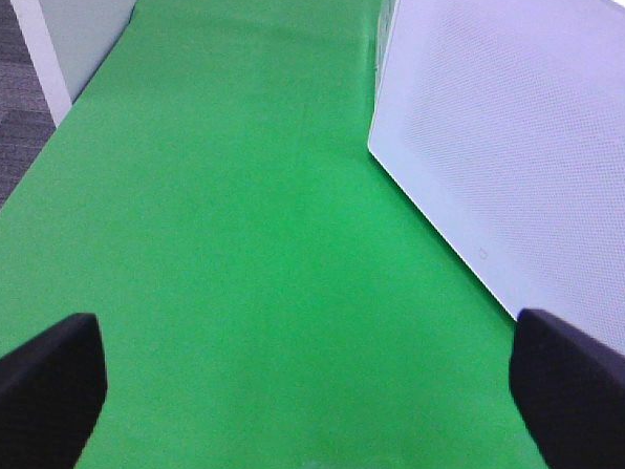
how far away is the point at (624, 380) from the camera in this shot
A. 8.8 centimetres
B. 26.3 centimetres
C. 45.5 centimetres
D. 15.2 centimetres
A. 8.8 centimetres
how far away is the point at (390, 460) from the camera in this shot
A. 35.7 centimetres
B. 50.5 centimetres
A. 35.7 centimetres
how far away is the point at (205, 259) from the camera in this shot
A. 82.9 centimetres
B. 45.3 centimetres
B. 45.3 centimetres
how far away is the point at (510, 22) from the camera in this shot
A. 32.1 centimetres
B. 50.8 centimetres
A. 32.1 centimetres
